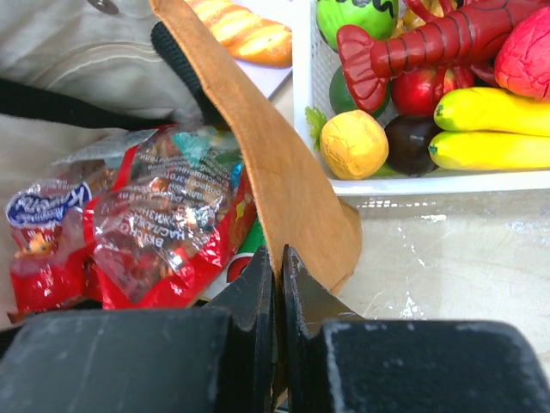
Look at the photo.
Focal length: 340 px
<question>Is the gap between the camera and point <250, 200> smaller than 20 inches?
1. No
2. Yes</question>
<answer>2</answer>
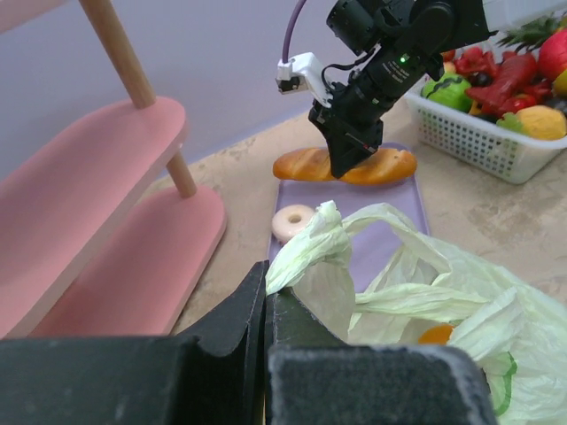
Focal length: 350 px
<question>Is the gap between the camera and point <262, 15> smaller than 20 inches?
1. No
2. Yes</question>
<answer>1</answer>
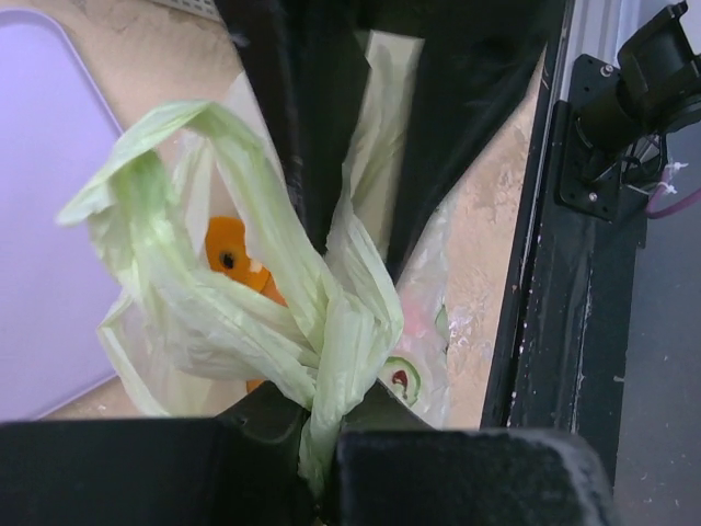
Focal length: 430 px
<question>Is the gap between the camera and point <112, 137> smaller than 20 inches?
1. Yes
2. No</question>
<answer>1</answer>
